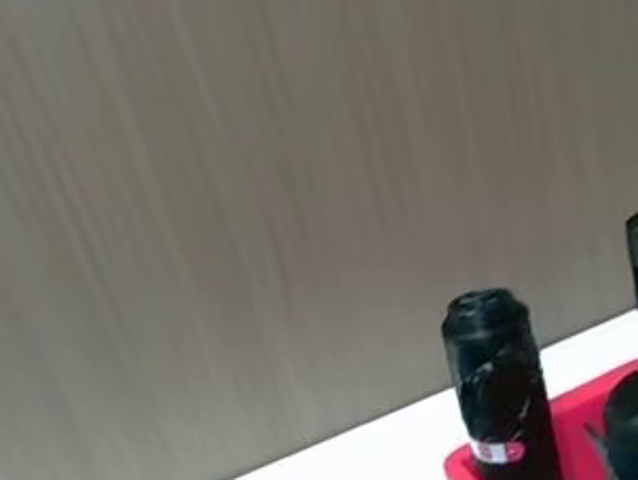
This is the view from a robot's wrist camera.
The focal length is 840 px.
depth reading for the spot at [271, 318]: 56.8 cm
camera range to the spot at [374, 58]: 53.6 cm
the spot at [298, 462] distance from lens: 59.3 cm
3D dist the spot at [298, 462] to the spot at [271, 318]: 10.8 cm
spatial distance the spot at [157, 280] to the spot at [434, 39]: 23.5 cm
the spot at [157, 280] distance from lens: 54.0 cm
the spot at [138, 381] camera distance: 55.6 cm
